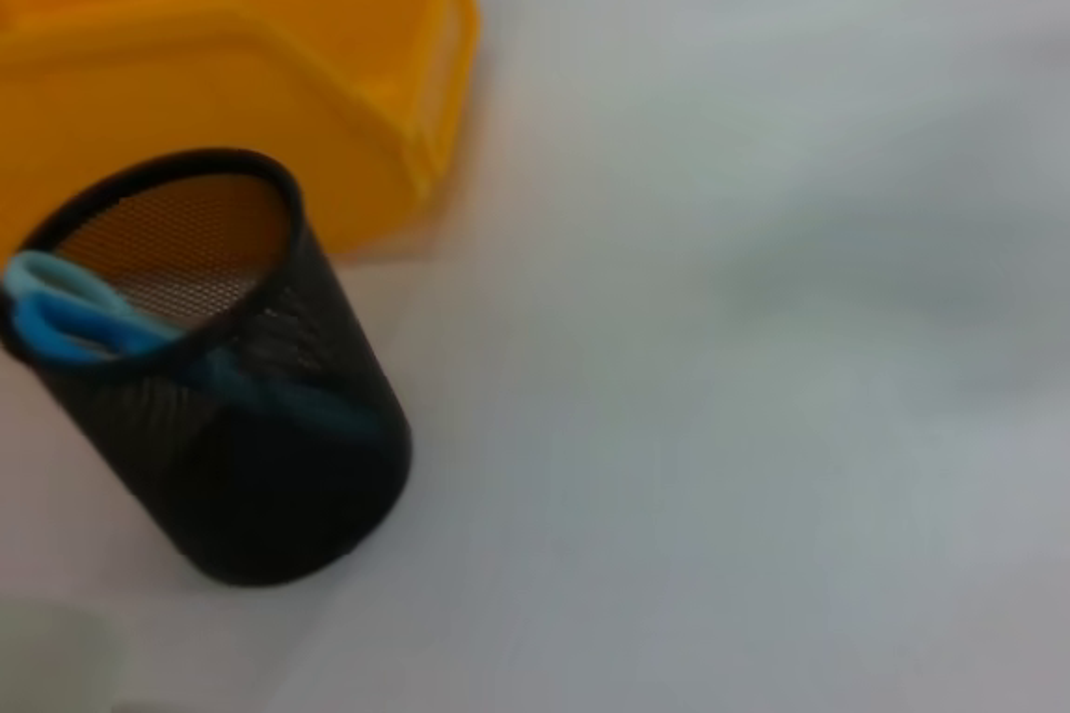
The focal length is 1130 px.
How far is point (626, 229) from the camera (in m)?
0.413
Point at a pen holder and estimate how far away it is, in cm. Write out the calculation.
Pixel: (257, 430)
Endpoints: (88, 192), (374, 525)
Apparent span = sqrt((374 - 88)^2 + (525 - 192)^2) = 439 px
Real span ≈ 12.4 cm
Depth = focal length * real span / apparent span = 1130 * 12.4 / 439 = 31.9 cm
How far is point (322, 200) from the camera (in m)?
0.408
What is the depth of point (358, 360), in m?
0.323
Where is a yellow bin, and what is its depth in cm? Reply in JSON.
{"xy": [267, 21], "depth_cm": 35.2}
